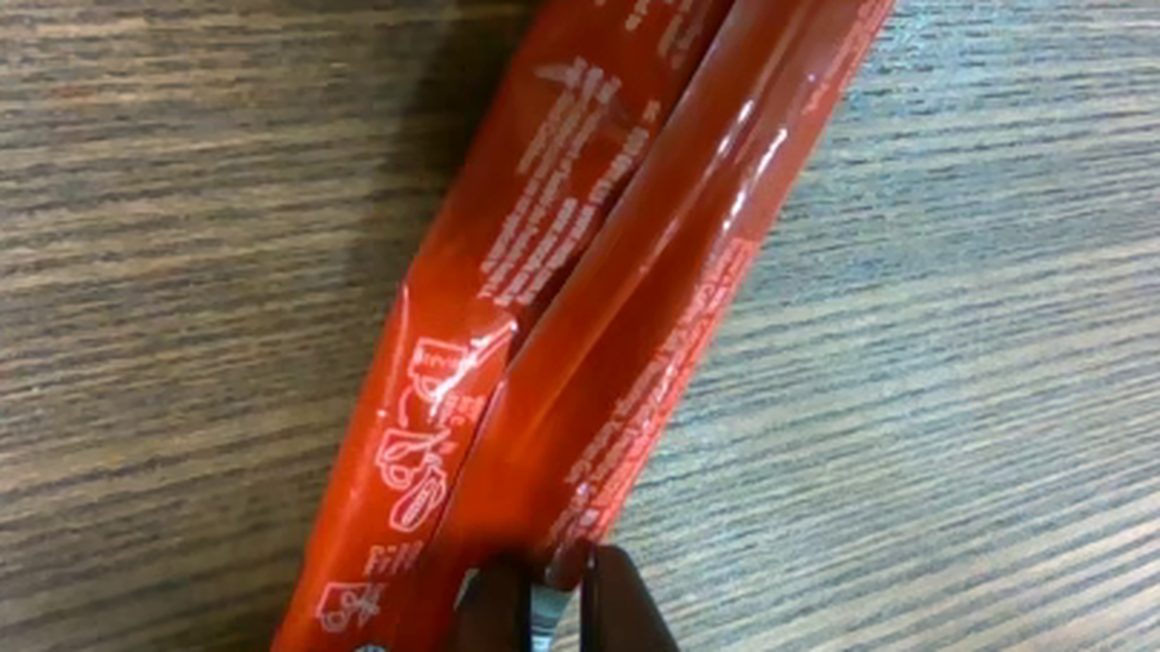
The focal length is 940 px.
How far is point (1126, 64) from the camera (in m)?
0.11
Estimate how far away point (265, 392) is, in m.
0.08
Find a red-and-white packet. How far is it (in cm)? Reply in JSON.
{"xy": [650, 136], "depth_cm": 7.9}
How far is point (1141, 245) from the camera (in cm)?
12.6
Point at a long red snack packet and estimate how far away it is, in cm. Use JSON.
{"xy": [604, 64], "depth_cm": 7.7}
